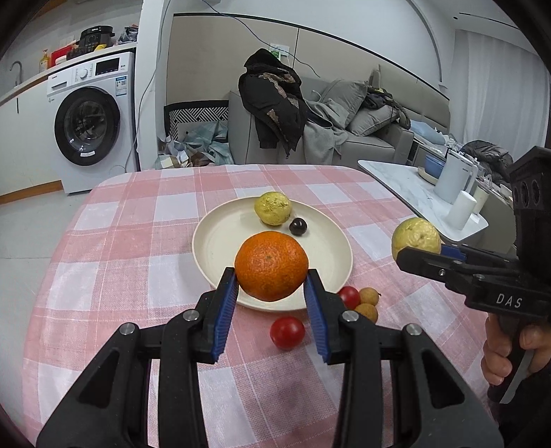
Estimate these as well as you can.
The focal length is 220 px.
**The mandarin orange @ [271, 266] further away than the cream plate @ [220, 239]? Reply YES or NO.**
NO.

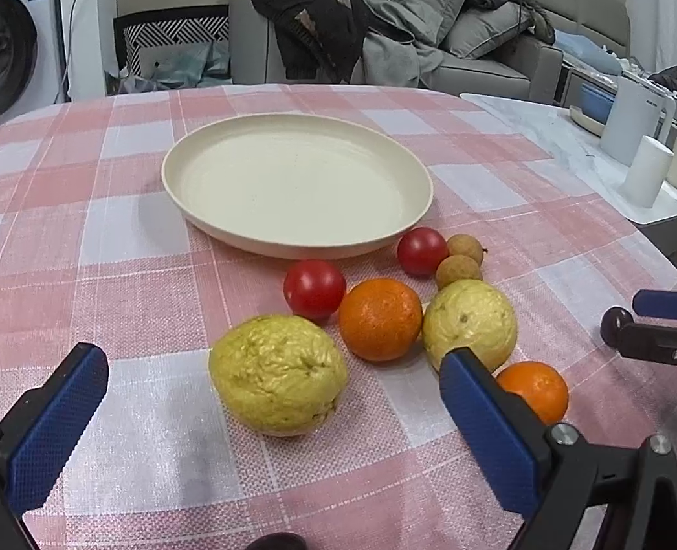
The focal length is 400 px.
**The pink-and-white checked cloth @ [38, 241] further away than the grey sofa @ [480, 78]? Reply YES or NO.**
NO.

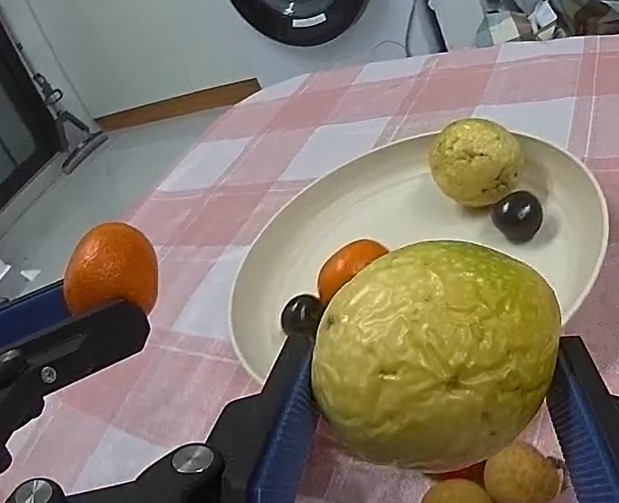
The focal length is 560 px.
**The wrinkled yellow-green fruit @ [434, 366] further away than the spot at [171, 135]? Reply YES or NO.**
NO.

